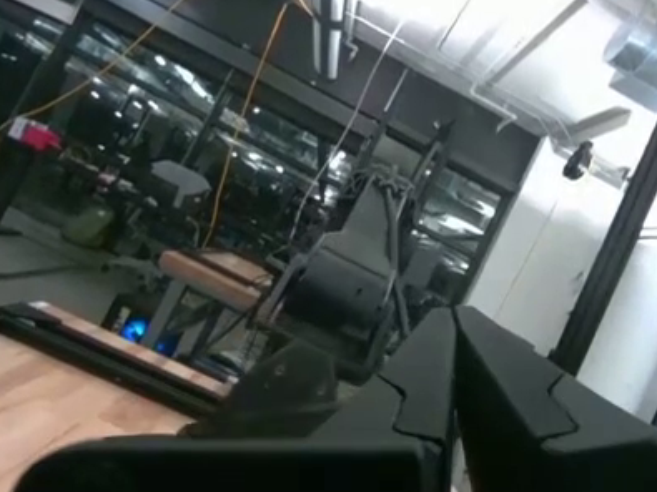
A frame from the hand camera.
Work out whether the spot at [246, 85] or the spot at [280, 449] is the more distant one. My answer is the spot at [246, 85].
Work out whether the spot at [546, 115] or the spot at [242, 275] is the more distant one. My answer is the spot at [546, 115].
Work out whether the spot at [569, 19] or the spot at [75, 130] is the more distant one. My answer is the spot at [75, 130].
Please report the distance between the lens and the spot at [22, 368]. In meters, please. Round it. That's 0.7 metres.
